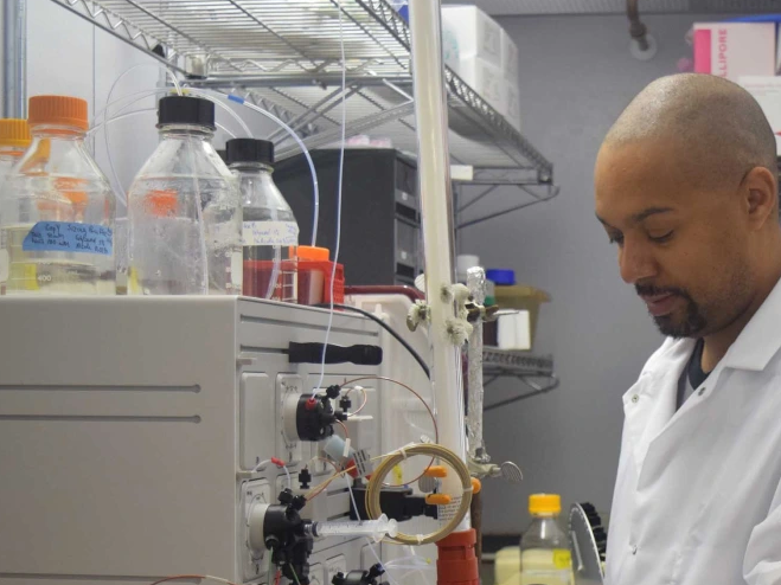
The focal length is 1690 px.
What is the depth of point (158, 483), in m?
1.80
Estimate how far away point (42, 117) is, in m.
1.92
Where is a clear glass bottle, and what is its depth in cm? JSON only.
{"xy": [184, 209], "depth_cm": 194.3}
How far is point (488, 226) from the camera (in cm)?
379.7
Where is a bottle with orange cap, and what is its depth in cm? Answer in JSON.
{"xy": [57, 207], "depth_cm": 192.9}
